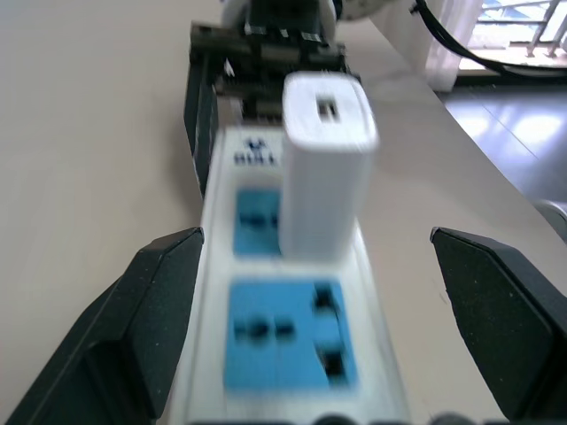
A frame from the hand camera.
Pixel (322, 129) sits 86 mm from the camera.
The distance between the lens and pixel (293, 30) is 163 mm.
Of pixel (360, 198) and pixel (530, 304), the one farther from the camera is pixel (360, 198).
